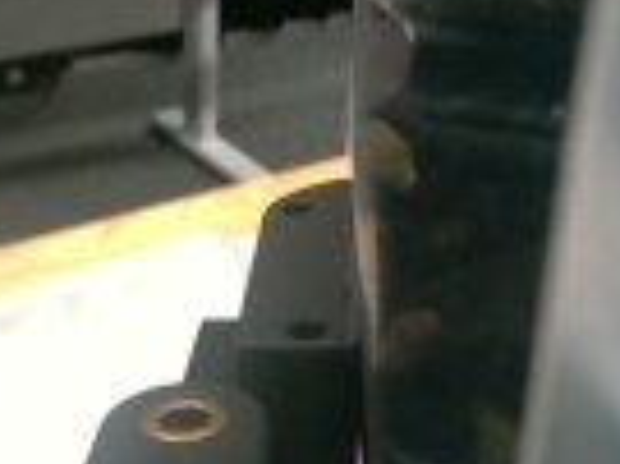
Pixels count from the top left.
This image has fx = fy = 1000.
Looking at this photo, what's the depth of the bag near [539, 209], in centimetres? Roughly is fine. The range from the camera to the bag near [539, 209] is 7 cm.
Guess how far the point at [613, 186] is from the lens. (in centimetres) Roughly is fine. The point at [613, 186] has a depth from the camera of 6 cm.
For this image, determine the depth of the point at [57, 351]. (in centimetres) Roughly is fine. The point at [57, 351] sits 21 cm from the camera.
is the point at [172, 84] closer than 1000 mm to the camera no
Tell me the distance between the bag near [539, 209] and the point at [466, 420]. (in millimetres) Going straight from the bag near [539, 209] to the point at [466, 420] covers 17 mm.
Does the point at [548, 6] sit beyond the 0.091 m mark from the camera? no
